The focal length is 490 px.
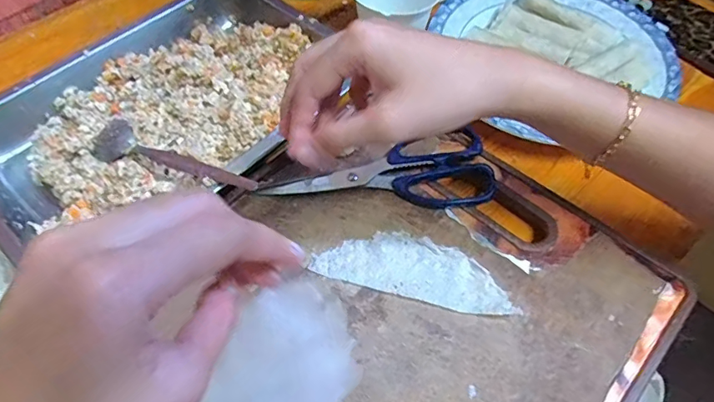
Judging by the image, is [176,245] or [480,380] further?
[480,380]

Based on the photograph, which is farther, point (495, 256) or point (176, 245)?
point (495, 256)

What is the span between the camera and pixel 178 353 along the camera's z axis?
0.510 feet

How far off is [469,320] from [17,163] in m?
0.387

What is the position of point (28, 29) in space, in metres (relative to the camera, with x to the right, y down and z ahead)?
(-0.340, -0.177, 0.506)

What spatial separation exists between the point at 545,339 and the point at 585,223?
0.318 ft

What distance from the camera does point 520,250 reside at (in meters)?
0.351

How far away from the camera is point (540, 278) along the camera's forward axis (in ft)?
1.109

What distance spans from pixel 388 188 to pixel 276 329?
0.180 metres

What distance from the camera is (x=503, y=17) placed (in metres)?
0.471

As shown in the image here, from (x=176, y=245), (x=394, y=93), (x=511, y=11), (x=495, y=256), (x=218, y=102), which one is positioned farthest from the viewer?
(x=511, y=11)

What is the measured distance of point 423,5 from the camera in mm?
446

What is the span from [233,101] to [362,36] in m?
0.192

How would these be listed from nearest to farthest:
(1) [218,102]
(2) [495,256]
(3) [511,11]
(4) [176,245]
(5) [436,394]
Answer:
(4) [176,245]
(5) [436,394]
(2) [495,256]
(1) [218,102]
(3) [511,11]

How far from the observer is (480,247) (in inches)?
13.90

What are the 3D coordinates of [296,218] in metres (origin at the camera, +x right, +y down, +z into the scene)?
(-0.046, 0.014, 0.368)

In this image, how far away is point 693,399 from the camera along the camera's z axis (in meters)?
1.036

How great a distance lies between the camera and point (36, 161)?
40.4 centimetres

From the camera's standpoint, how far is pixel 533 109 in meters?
0.254

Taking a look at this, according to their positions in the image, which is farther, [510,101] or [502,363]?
[502,363]

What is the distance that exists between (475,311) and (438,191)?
99 mm

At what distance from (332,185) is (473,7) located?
0.252 meters

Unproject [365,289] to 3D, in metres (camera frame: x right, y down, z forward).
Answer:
(0.006, 0.061, 0.335)
